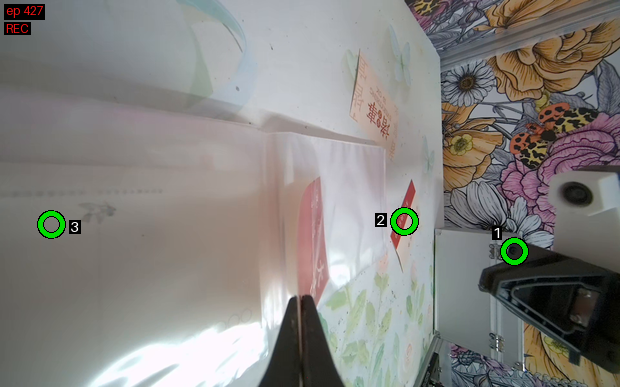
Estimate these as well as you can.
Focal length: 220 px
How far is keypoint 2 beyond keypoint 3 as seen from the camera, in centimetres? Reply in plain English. Keypoint 2 is 31.4 cm farther back.
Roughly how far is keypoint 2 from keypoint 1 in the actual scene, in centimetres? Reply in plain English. Estimated: 18.4 cm.
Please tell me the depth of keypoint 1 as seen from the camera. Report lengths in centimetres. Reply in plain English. 21.3 cm or so.
